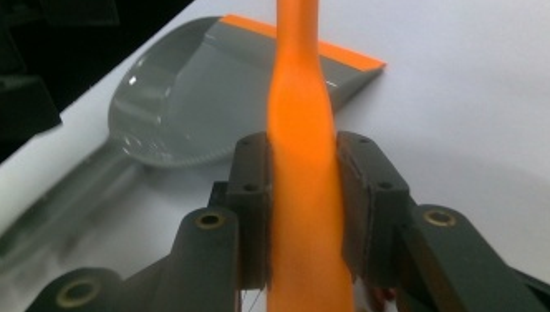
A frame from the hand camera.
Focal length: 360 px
Between the orange handle at pixel x=300, y=191 and the spot at x=453, y=120, the one closer to the camera is the orange handle at pixel x=300, y=191.
Between the spot at x=231, y=229 and the spot at x=280, y=95, the one closer to the camera is the spot at x=231, y=229.
Between the spot at x=5, y=40 and the spot at x=20, y=221, the one closer to the camera is the spot at x=5, y=40.
The spot at x=408, y=214 is at a depth of 7 centimeters.
From where the picture was taken, the spot at x=101, y=299 is about 6 centimeters away.
The segment joining the spot at x=20, y=221 and the orange handle at pixel x=300, y=191 has a length of 21 centimeters.
The direct distance between the spot at x=5, y=40 and the spot at x=408, y=214 works out to 22 centimeters.
